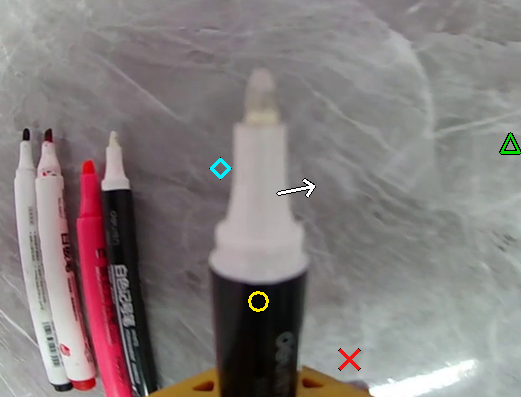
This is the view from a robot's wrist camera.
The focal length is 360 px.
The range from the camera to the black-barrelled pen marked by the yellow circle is 5.1 centimeters.
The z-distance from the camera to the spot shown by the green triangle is 13.4 centimeters.
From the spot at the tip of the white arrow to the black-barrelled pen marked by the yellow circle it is 9.7 centimeters.
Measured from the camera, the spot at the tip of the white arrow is 14.4 centimeters away.
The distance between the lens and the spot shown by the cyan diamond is 14.8 centimeters.
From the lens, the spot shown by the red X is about 13.9 centimeters away.
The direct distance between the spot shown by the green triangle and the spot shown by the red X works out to 12.6 centimeters.
